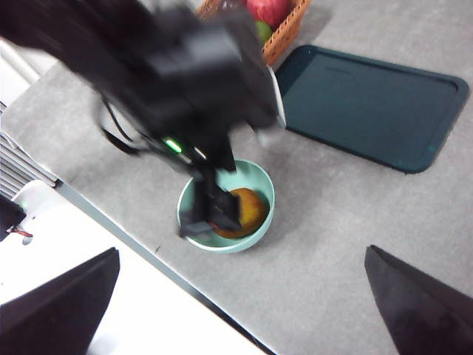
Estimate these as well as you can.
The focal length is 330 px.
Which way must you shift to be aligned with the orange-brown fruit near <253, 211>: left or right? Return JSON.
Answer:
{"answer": "right"}
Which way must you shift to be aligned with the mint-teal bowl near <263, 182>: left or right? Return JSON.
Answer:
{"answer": "right"}
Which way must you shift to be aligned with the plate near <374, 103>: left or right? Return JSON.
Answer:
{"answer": "right"}
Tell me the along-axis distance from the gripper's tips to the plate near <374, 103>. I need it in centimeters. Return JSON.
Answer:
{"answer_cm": 36.5}
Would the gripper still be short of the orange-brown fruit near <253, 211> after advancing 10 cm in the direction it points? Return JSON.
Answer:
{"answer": true}
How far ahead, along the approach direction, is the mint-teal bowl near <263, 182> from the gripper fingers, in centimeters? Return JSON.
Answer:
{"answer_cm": 27.0}
